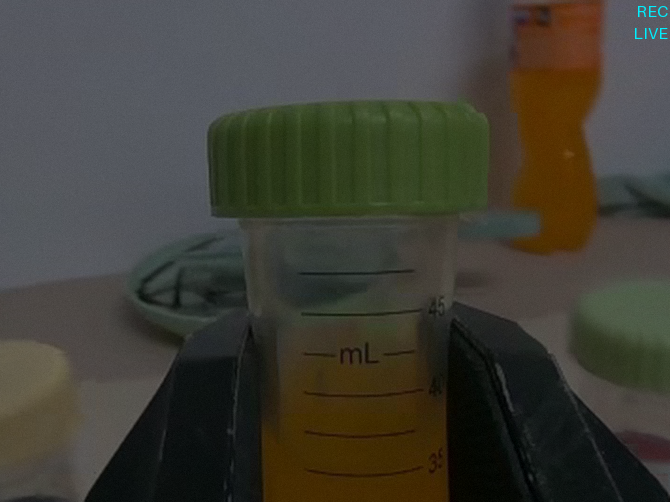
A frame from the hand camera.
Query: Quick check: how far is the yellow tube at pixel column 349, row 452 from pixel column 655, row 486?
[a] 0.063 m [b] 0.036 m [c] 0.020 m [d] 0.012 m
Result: [b] 0.036 m
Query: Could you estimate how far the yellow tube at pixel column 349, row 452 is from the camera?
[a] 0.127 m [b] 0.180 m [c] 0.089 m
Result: [c] 0.089 m
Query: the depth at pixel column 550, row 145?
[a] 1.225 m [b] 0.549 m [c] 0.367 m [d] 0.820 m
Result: [b] 0.549 m
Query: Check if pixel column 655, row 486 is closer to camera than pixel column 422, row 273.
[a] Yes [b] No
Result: [a] Yes
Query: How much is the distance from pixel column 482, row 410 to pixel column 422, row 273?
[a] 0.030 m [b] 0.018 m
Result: [b] 0.018 m
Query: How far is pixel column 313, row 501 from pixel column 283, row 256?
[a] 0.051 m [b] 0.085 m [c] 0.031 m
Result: [c] 0.031 m
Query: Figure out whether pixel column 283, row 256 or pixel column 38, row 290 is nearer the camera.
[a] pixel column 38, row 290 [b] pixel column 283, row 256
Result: [b] pixel column 283, row 256
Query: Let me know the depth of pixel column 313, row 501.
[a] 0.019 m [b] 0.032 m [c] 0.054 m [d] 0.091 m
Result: [d] 0.091 m
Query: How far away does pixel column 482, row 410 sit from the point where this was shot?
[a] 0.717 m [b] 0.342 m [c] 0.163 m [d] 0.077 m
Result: [d] 0.077 m
